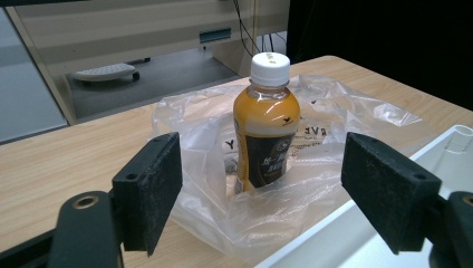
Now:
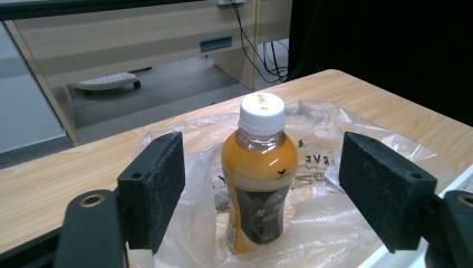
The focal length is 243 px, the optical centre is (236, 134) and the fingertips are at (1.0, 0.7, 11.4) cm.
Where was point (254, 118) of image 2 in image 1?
[264, 70]
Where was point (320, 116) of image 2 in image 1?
[318, 89]
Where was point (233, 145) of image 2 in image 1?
[245, 99]
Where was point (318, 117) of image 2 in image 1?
[316, 90]
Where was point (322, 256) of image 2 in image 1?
[321, 187]
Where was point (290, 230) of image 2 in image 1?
[293, 169]
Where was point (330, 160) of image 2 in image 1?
[328, 131]
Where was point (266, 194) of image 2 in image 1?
[272, 140]
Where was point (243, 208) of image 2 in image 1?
[252, 156]
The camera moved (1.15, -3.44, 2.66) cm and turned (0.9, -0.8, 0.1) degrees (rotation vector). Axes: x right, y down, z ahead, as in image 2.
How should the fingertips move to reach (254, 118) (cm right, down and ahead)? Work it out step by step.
Same point in image 1: (264, 70)
Lens distortion: small
With the camera's turn undone = (264, 70) rotated by (-0.9, 0.8, -0.1) degrees = (267, 74)
Shift in y = 74 − 118 = -44 px
Pixels from centre = 74 − 134 = -60 px
Depth = (focal length × move down − pixels from centre × move ahead) ÷ shift = (243 × (-3.44) − (-60) × 2.66) ÷ (-44) = (-835.92 − (-159.6)) ÷ (-44) = -676.32 ÷ (-44) = 15.4 cm
Right of the camera = (x − centre x) × depth ÷ focal length = (254 − 236) × 15.4 ÷ 243 = 1.1 cm
Down from the camera = (y − centre y) × depth ÷ focal length = (118 − 134) × 15.4 ÷ 243 = -1.0 cm
From the fingertips = (right, down, depth) − fingertips = (1.1, -1.0, 15.4) − (1.0, 0.7, 11.4) = (0.1, -1.7, 4.0) cm
Would closing now pinch that exact spot? no
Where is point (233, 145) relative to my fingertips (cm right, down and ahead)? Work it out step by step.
Same point in image 1: (245, 99)
Lens distortion: small
With the camera's turn undone = (245, 99) rotated by (-0.9, 0.8, -0.1) degrees = (248, 103)
Shift in y = 103 − 145 = -42 px
Pixels from centre = 103 − 134 = -31 px
Depth = (focal length × move down − pixels from centre × move ahead) ÷ shift = (243 × (-3.44) − (-31) × 2.66) ÷ (-42) = (-835.92 − (-82.46)) ÷ (-42) = -753.46 ÷ (-42) = 17.9 cm
Right of the camera = (x − centre x) × depth ÷ focal length = (233 − 236) × 17.9 ÷ 243 = -0.2 cm
Down from the camera = (y − centre y) × depth ÷ focal length = (145 − 134) × 17.9 ÷ 243 = 0.8 cm
From the fingertips = (right, down, depth) − fingertips = (-0.2, 0.8, 17.9) − (1.0, 0.7, 11.4) = (-1.2, 0.1, 6.5) cm
Would closing now pinch that exact spot? no
